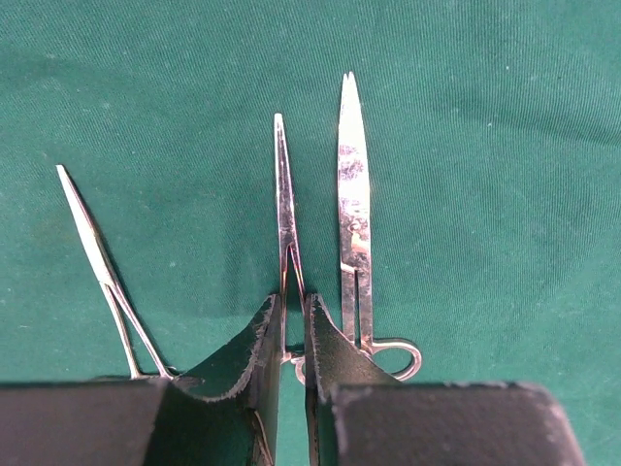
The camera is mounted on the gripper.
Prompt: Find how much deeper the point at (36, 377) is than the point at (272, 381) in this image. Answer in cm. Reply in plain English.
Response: 5.8 cm, approximately.

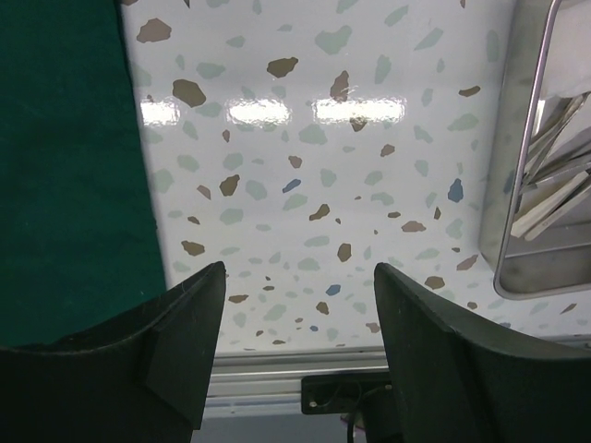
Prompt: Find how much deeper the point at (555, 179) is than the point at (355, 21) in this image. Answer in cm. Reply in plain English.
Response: 6.4 cm, approximately.

